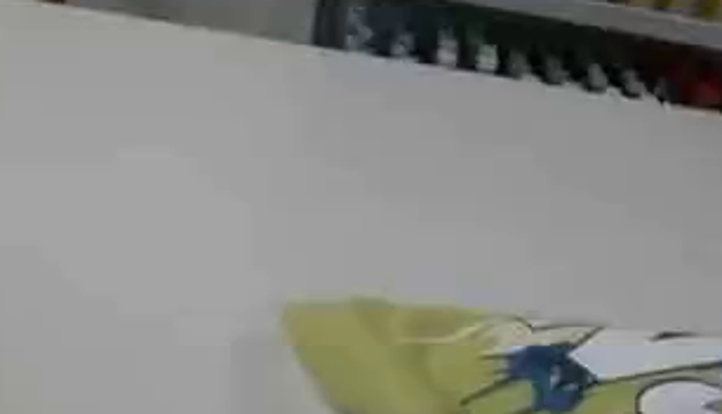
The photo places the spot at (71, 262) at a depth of 289mm.
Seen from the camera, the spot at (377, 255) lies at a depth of 330mm.
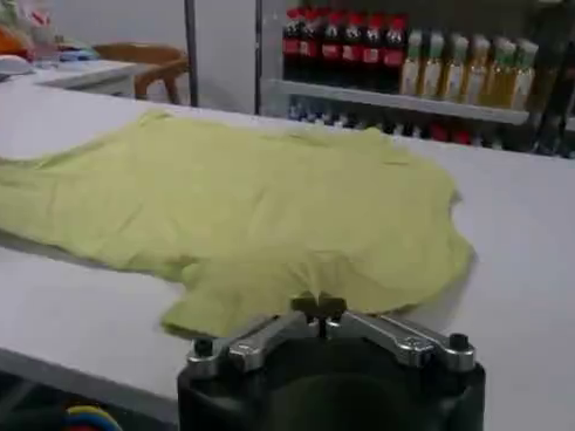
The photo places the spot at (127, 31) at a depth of 2185mm.
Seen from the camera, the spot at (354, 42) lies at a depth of 1327mm.
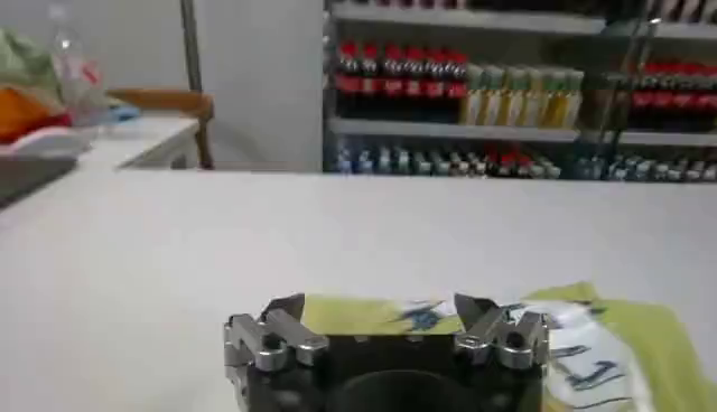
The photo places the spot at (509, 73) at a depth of 1277mm.
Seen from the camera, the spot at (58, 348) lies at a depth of 254mm.
